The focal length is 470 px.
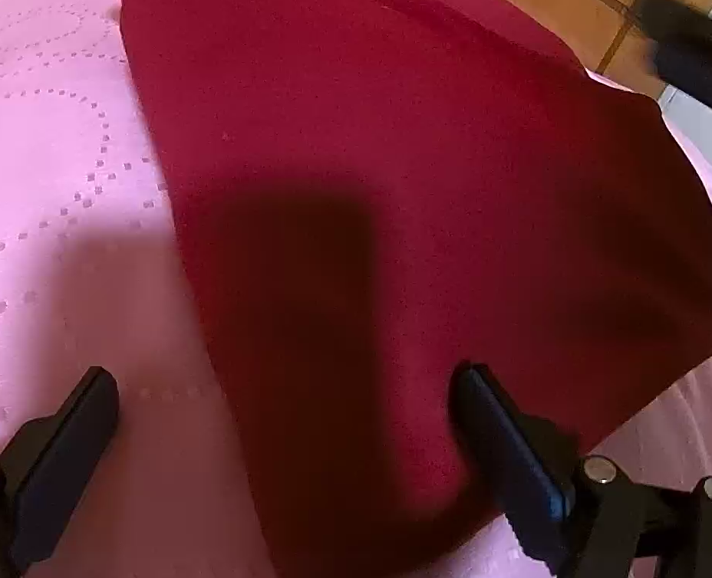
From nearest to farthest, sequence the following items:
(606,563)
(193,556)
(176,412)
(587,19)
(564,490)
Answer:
(606,563) < (564,490) < (193,556) < (176,412) < (587,19)

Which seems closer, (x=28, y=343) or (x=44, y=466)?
(x=44, y=466)

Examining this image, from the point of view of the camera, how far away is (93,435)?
0.098m

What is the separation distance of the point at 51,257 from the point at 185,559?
0.340ft

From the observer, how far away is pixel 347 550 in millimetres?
112

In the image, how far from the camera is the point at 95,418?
0.329ft

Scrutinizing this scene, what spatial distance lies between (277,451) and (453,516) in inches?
2.03

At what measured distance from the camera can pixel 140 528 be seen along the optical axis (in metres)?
0.102

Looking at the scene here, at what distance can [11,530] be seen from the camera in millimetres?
57

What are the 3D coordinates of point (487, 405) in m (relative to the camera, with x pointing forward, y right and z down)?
(0.111, 0.033, 0.028)

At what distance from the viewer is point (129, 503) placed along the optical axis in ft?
0.342

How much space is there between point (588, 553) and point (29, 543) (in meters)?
0.094

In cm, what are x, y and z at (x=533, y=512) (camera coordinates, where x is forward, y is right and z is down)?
(8.2, 3.6, 4.4)

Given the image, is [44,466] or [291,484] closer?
[44,466]

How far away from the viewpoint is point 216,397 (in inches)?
5.14

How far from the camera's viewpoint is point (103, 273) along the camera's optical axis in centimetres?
13.8

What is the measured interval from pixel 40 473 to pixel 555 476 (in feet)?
0.317
